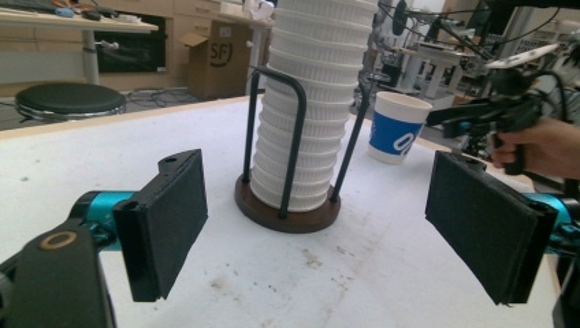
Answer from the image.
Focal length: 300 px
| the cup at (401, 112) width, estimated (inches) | 2.4 |
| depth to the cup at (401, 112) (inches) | 15.8 |
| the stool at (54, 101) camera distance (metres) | 0.952 |
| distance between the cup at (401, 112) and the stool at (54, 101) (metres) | 1.076 |
